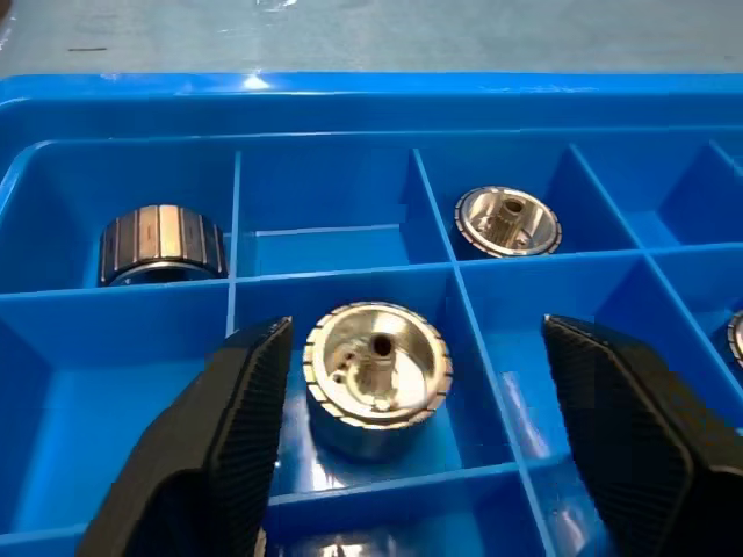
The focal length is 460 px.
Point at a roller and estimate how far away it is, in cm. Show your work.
Location: (376, 371)
Edges: (377, 302), (377, 458)
Size in pixels = 458 - 302 = 156 px
Physical size ~ 4.1 cm
Depth = focal length * physical size / size in pixels = 460 * 4.1 / 156 = 12.1 cm
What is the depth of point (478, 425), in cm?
11.5
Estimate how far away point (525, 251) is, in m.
0.15
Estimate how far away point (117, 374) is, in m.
0.13
